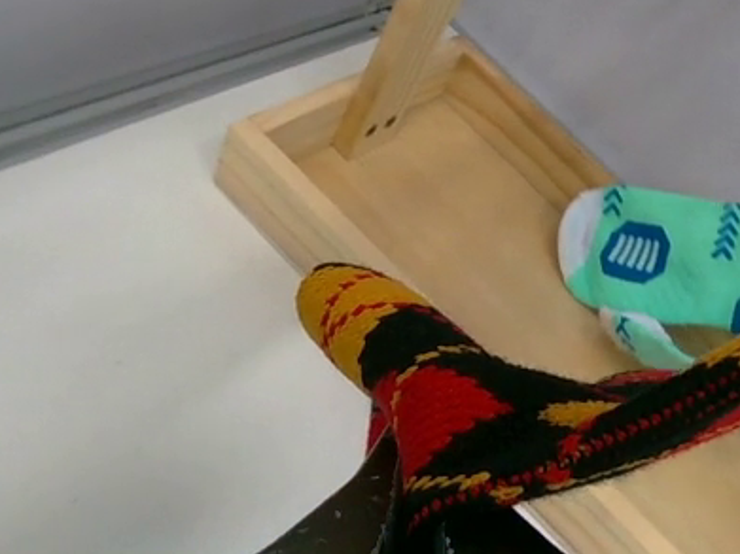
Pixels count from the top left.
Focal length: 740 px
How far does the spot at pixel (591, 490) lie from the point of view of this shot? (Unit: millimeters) ~382 millimeters
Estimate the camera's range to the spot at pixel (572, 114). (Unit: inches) ~27.0 inches
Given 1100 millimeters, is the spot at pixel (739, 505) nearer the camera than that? yes
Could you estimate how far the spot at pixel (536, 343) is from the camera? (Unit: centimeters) ~49.3 centimeters
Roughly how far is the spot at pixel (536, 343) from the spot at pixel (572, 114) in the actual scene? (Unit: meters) ~0.285 meters
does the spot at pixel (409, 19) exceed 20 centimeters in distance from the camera yes
